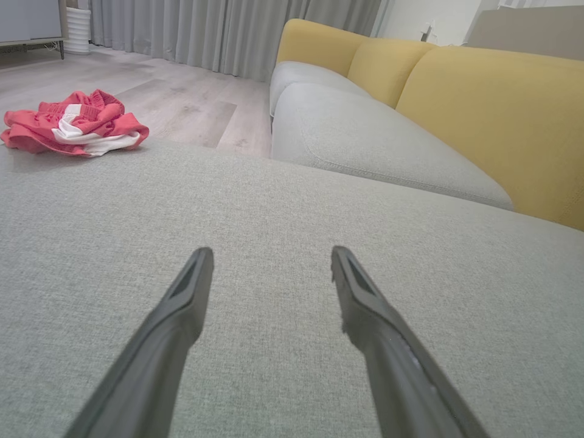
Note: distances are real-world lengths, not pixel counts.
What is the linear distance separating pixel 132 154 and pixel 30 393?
294 mm

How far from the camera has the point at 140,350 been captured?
6.2 centimetres

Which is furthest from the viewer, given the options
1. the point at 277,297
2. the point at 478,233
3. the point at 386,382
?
the point at 478,233

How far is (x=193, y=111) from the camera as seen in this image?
1.882 m

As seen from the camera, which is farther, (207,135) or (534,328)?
(207,135)

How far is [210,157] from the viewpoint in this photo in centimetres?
41.0

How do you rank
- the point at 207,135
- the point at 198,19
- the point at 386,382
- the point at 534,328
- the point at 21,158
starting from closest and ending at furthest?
the point at 386,382 < the point at 534,328 < the point at 21,158 < the point at 207,135 < the point at 198,19

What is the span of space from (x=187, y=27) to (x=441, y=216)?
3.761 meters

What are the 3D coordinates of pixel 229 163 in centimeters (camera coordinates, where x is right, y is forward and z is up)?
(-8.5, 40.2, 7.5)

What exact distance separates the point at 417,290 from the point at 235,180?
226 mm

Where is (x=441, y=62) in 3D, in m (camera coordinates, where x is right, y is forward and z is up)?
(0.629, 1.305, 0.663)

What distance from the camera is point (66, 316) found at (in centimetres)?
16.6

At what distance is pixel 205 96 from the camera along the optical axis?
229.1 centimetres

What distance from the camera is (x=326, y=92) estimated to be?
4.214 feet

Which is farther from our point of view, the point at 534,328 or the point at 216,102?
the point at 216,102

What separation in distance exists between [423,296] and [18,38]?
2.784 meters

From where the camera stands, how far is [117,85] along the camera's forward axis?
1.994 m

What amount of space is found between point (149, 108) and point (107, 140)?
5.346 ft

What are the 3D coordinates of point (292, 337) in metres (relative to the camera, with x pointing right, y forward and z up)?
(0.001, 0.195, -0.079)

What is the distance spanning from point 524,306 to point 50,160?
0.507 metres

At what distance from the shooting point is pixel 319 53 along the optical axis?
2611 millimetres

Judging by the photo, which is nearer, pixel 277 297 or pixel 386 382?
pixel 386 382

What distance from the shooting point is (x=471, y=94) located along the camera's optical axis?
1062 millimetres
